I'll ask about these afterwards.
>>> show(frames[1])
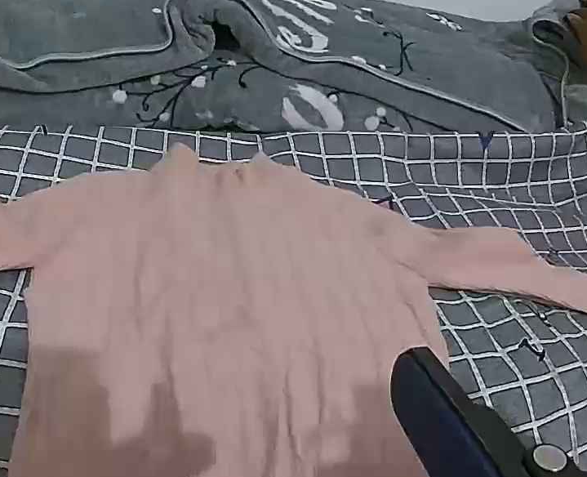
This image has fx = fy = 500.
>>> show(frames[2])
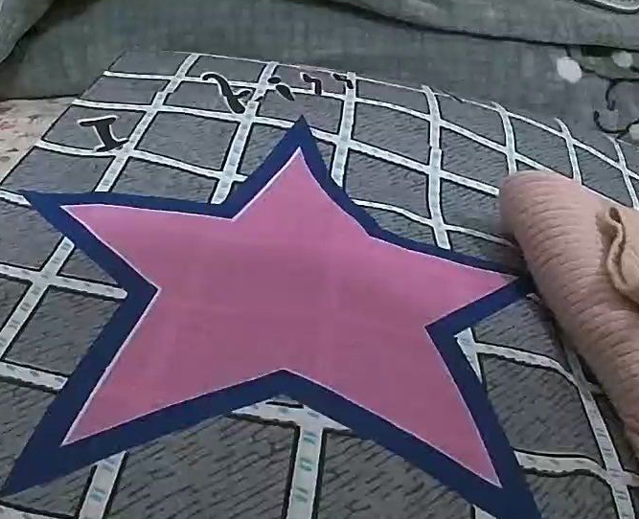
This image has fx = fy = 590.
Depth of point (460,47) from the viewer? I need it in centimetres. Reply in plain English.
I'd say 36.1 cm.
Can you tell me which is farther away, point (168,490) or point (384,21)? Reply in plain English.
Point (384,21) is the farther one.
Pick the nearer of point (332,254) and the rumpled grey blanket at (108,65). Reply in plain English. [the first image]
Pretty sure it's point (332,254).
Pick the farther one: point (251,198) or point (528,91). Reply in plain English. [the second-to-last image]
Point (528,91) is the farther one.
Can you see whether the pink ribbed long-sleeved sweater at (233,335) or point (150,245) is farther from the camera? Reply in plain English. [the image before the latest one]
I'd go with point (150,245).
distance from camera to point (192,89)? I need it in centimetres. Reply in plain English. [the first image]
That's 65.3 cm.
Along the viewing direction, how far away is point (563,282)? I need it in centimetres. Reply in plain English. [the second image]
Maybe 17.9 cm.
